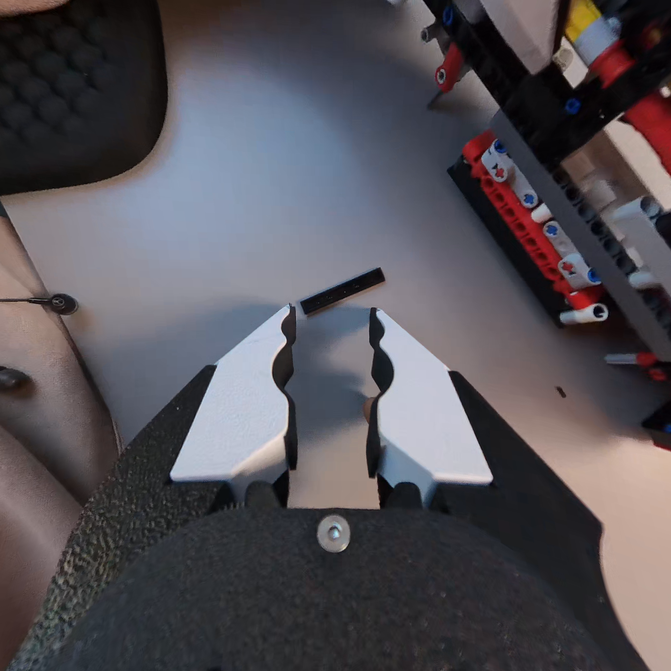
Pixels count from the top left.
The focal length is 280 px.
### Is the point at (x=593, y=185) further back in the scene than the point at (x=664, y=482)? Answer yes or no.
No

### Which is the more distant of the point at (x=63, y=539) and the point at (x=75, y=154)? Answer in a sentence.
Between the point at (x=75, y=154) and the point at (x=63, y=539), the one that lies farther from the camera is the point at (x=75, y=154).

### I want to know how far the point at (x=469, y=340) is from the camera. Answer in a sentence.
The distance from the camera to the point at (x=469, y=340) is 150 millimetres.

### what depth is the point at (x=518, y=480) at
Answer in a sentence.
In this image, the depth of the point at (x=518, y=480) is roughly 62 millimetres.

### What is the depth value of the point at (x=30, y=522)? Answer in a sentence.
In camera coordinates, the point at (x=30, y=522) has a depth of 122 millimetres.

